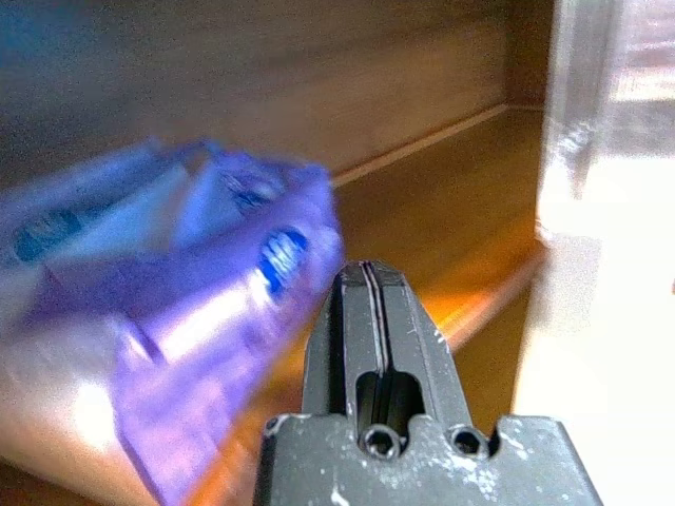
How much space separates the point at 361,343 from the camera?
7.5 centimetres

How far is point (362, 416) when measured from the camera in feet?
0.239

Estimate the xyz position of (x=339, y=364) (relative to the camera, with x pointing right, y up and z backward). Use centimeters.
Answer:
(0.0, -1.9, -7.3)

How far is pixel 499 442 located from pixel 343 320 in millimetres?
33

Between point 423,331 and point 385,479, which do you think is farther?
point 423,331

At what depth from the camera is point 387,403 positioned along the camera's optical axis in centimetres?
7.4

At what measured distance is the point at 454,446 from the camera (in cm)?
6.2

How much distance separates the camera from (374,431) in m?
0.063

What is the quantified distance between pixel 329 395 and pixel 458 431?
0.021 meters

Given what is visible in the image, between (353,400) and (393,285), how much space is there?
0.029 meters

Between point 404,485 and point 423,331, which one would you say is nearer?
point 404,485

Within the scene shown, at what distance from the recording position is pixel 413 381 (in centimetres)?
7.0

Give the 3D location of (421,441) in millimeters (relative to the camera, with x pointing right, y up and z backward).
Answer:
(12, -27, -61)

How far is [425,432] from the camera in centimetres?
6.2

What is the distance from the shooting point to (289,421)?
62mm
